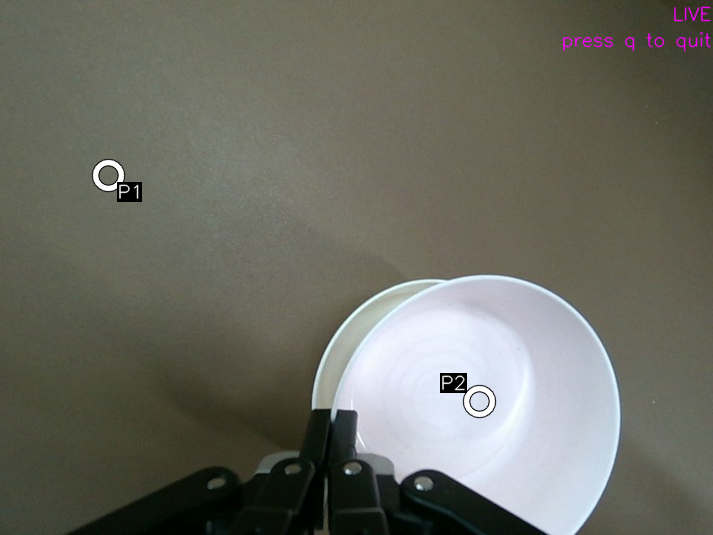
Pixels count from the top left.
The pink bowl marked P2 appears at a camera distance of 21.3 cm.
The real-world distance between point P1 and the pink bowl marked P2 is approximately 21.5 cm.
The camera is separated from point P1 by 21.3 cm.
